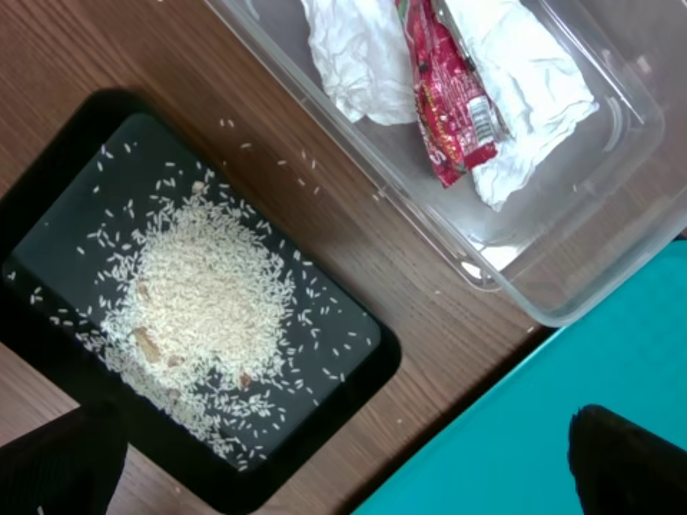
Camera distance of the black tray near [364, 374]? That's 365 millimeters.
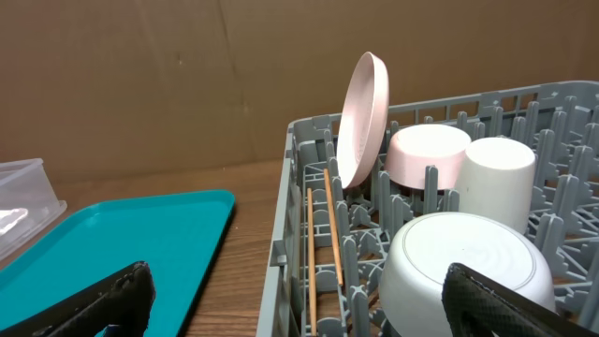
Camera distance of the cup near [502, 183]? That's 272 millimeters.
